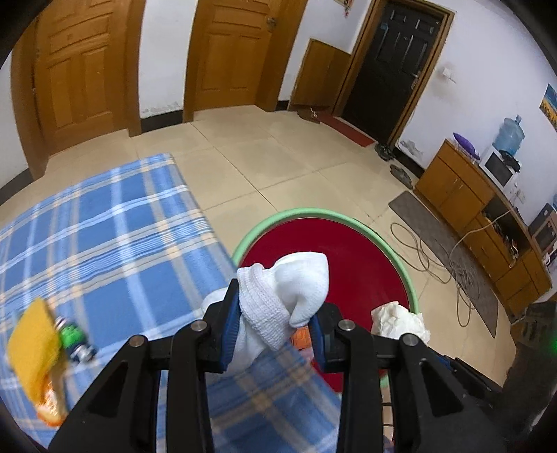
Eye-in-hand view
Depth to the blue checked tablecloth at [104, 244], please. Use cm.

Roughly 16.9 centimetres.

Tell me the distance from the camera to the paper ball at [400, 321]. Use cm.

Roughly 12.3 centimetres.

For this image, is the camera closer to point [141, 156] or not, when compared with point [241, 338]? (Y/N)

N.

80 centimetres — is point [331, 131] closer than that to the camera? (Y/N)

N.

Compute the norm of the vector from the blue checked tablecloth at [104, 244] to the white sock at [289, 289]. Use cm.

Roughly 19.8 centimetres.

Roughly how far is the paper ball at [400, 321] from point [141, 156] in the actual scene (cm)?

Roughly 145.0 centimetres.

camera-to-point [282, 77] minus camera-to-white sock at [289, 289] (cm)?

Roughly 157.8 centimetres.

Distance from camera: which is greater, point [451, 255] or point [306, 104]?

Point [306, 104].

